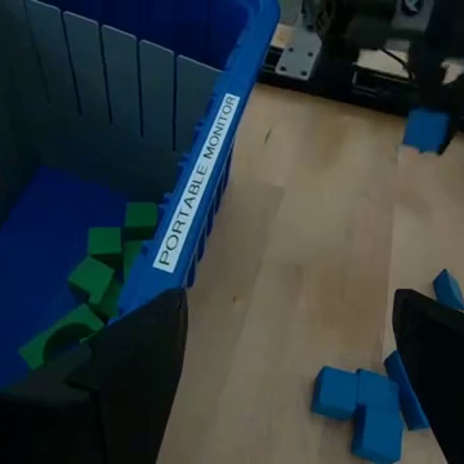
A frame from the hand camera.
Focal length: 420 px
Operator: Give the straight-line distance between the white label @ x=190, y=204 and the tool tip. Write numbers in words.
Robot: One hundred twelve millimetres.
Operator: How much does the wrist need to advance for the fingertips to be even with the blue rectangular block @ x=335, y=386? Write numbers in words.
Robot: One hundred seventy-four millimetres.
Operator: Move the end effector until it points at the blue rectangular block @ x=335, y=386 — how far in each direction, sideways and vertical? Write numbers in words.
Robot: Right fifty-two millimetres, down one hundred seventy millimetres.
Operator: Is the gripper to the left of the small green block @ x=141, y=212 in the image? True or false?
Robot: False.
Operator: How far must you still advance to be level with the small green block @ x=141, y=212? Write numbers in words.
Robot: Two hundred ninety-eight millimetres.
